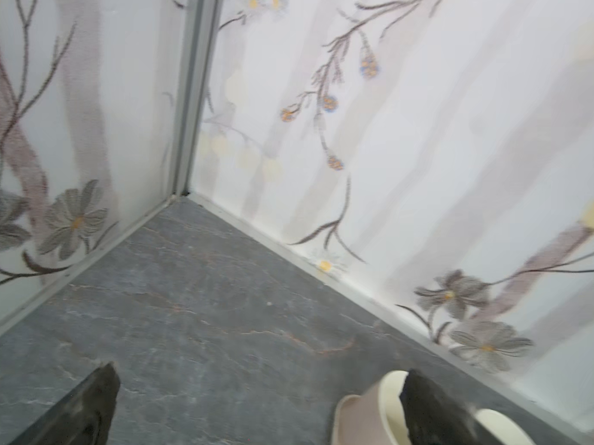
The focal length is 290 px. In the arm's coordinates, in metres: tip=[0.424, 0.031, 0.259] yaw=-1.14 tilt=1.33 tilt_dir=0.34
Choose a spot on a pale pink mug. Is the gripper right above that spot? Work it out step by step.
Pale pink mug: at (367, 426)
Where the gripper would land: below the picture
Gap right in the picture ≈ 0.167 m
Gap up in the picture ≈ 0.040 m
Picture right, in the arm's axes = (cos(yaw), sin(yaw)) = (cos(-1.14), sin(-1.14)) = (0.418, -0.909)
Picture up, in the arm's axes = (-sin(yaw), cos(yaw)) = (0.909, 0.418)
Move = gap right · picture right + gap up · picture up = 0.167 · (0.418, -0.909) + 0.040 · (0.909, 0.418) = (0.106, -0.135) m
New position = tip + move = (0.424, 0.031) + (0.106, -0.135) = (0.530, -0.104) m
Distance to move = √(0.106² + (-0.135)²) = 0.172 m
Lined up (within 0.02 m)? 0.172 ≥ 0.02, so no
